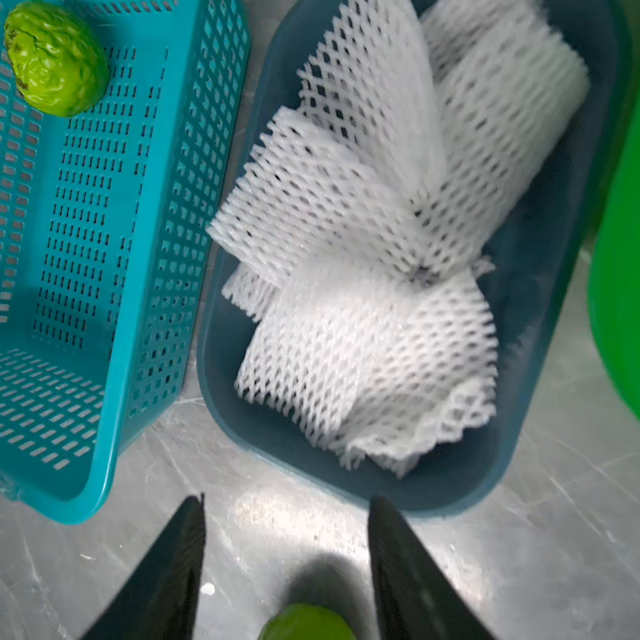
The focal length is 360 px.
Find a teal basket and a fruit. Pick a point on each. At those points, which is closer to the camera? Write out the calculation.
Teal basket: pixel (37, 241), depth ≈ 35.4 cm
Fruit: pixel (54, 49), depth ≈ 27.3 cm
Comparison: 27.3 < 35.4
Closer: fruit
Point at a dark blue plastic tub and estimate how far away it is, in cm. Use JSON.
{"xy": [534, 298], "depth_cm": 16.2}
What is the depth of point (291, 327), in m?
0.19
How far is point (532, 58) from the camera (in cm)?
14.3
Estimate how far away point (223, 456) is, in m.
0.28
